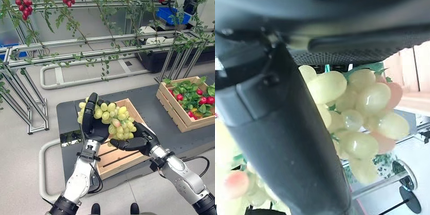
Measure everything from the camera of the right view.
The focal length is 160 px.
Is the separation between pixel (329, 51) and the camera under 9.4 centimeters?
yes
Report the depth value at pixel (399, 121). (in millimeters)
approximately 111 millimeters
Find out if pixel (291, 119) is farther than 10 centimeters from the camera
no
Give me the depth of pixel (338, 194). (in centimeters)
approximately 8.6 centimeters
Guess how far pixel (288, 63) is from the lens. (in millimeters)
approximately 60 millimeters
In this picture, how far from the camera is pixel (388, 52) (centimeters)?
approximately 8.2 centimeters
